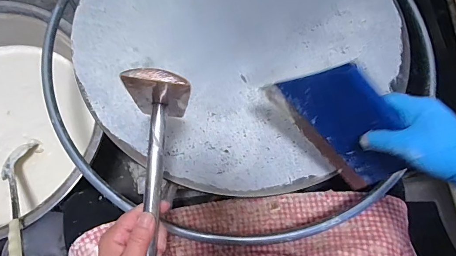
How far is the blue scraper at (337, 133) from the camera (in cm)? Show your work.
Opposite edges: (305, 75), (395, 173)
Actual span ~ 16.1 cm
Apparent span = sqrt((395 - 305)**2 + (173 - 75)**2) = 133 px
Focal length ~ 340 px
Depth = focal length * actual span / apparent span = 340 * 16.1 / 133 = 41.2 cm
